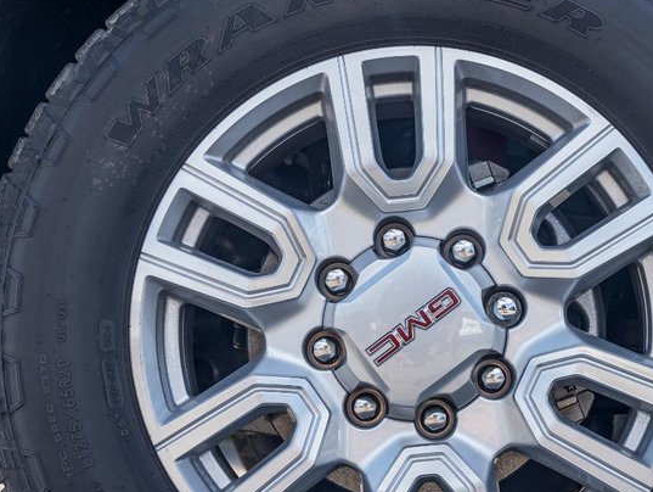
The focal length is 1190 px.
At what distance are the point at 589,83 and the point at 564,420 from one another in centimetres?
47

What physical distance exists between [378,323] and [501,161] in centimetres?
42

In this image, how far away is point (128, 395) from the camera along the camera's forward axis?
65.3 inches

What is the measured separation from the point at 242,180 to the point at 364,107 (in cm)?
20

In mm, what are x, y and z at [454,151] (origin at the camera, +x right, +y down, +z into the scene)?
(179, -132, 1668)

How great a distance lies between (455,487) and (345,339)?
0.82 ft

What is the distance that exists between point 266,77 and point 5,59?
0.57 m

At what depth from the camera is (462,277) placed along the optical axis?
1.63 meters

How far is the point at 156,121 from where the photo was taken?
5.61 feet

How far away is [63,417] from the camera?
1.64 meters

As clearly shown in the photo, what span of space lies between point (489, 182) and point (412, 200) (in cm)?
24

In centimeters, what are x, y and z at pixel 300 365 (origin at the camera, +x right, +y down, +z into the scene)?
(-3, 16, 164)

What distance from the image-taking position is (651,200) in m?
1.64

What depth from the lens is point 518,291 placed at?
1626mm

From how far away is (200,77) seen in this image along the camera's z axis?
1.71 meters

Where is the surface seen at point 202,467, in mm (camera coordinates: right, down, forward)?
(-174, 310, 1673)

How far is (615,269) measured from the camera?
164cm

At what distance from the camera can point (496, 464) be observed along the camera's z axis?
1.66 meters
